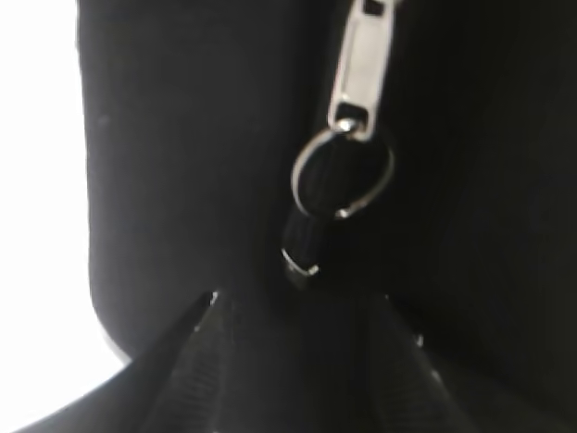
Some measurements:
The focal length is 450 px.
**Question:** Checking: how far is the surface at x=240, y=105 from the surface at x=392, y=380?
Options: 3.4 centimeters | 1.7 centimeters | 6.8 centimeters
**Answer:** 6.8 centimeters

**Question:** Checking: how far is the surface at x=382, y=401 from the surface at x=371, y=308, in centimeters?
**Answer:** 2.1 centimeters

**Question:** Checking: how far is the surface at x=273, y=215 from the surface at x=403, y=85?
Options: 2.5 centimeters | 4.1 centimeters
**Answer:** 4.1 centimeters

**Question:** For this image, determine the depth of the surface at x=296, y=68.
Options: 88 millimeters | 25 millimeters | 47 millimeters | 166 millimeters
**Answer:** 88 millimeters

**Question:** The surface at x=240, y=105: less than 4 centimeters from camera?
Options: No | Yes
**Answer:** No

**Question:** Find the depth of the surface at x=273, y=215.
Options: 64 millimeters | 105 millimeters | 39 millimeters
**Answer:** 105 millimeters

